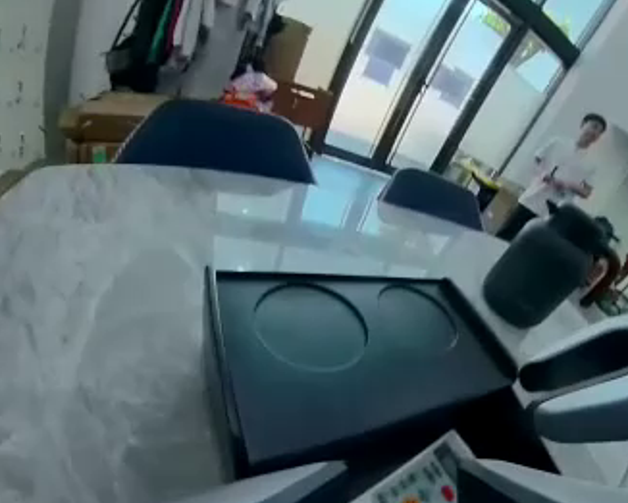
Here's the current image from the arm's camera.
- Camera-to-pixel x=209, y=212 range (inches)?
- 16.8 in.
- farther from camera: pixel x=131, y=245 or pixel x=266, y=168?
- Pixel x=266, y=168.
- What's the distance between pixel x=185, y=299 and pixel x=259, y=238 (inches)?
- 5.7 in.
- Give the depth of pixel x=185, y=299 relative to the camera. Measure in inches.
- 11.3 in.
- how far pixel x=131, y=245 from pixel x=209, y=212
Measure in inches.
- 4.7 in.
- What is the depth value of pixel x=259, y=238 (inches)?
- 15.9 in.
